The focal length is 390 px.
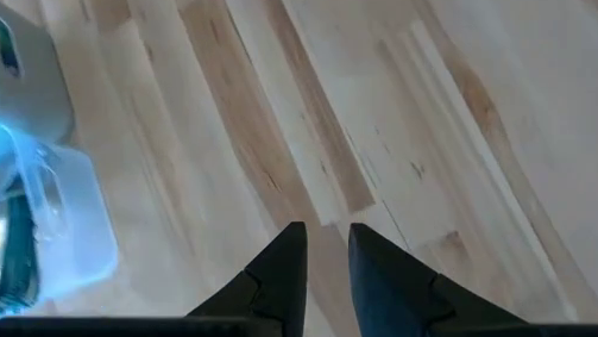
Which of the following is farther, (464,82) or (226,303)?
(464,82)

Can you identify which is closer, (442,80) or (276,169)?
(442,80)

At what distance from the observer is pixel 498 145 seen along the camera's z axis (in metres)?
0.27

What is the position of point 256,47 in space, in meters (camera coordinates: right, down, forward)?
(-0.036, -0.102, 0.328)

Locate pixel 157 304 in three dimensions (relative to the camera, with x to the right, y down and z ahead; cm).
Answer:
(-12.3, 11.7, 32.7)

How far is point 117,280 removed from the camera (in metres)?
0.34

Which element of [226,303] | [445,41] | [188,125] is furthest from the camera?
[188,125]

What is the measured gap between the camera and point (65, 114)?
362 millimetres

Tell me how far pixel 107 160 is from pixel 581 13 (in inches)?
15.52

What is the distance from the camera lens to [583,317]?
246 millimetres

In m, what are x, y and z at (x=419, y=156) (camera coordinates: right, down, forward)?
(0.088, -0.009, 0.284)

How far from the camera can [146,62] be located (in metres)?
0.35

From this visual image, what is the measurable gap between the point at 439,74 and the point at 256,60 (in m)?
0.15

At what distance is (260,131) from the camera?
1.045 ft

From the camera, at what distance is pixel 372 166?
0.957ft

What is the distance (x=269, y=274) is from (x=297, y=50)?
10.66 inches

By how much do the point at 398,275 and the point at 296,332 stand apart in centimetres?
2.3

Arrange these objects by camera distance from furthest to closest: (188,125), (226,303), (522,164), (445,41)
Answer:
(188,125), (445,41), (522,164), (226,303)

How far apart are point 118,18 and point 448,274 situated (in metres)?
0.37

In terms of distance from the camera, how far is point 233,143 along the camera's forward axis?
0.32m

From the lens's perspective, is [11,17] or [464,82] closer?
[464,82]

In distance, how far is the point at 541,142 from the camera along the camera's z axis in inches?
10.36

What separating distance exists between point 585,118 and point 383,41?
148 millimetres
